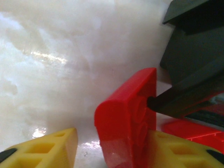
**Question:** Next target the red brick at 126,115: what gripper-frame move gets the fingertips there in cm?
**Answer:** 0.6 cm right / 3.4 cm up / 2.1 cm back

